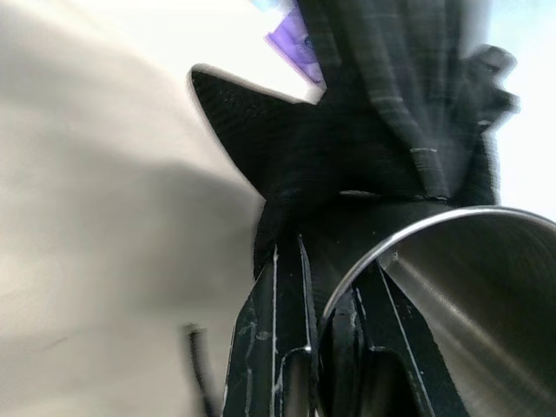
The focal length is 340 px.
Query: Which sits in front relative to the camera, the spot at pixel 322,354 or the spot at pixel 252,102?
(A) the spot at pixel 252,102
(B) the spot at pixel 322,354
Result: B
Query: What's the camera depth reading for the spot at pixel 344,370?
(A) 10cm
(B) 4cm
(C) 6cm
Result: C
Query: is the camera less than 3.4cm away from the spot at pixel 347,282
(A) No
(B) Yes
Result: A
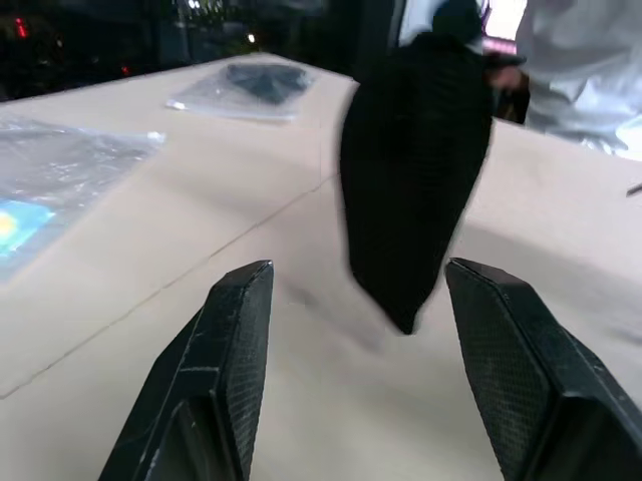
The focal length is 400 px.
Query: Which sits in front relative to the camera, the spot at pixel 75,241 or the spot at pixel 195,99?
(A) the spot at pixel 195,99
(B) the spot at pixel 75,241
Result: B
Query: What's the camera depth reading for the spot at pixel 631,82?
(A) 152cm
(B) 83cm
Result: B
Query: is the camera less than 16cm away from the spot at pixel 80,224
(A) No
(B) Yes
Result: A
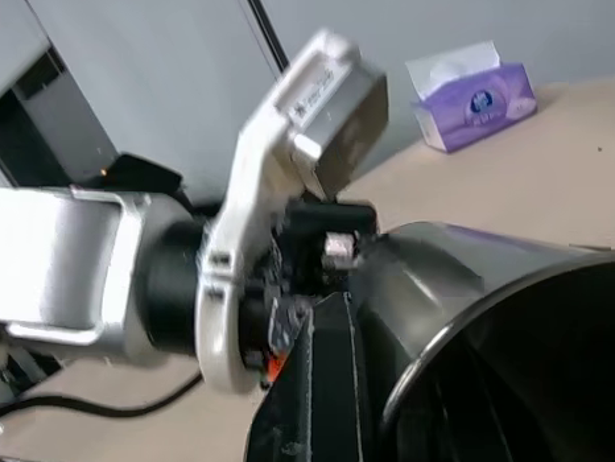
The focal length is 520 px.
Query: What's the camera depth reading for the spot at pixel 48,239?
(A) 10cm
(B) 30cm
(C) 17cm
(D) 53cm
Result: C
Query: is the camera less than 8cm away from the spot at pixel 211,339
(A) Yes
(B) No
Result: B
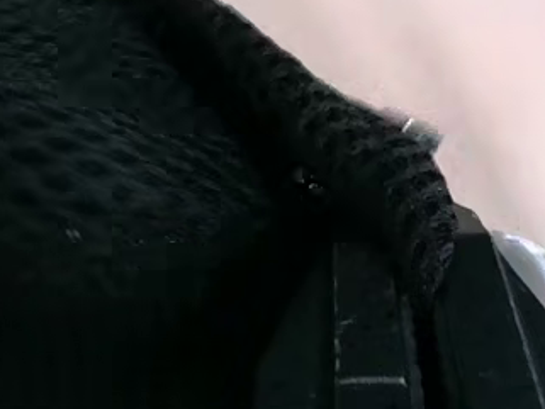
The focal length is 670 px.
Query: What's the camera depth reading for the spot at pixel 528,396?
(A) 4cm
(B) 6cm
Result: B
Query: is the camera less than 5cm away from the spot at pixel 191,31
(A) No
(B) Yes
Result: A
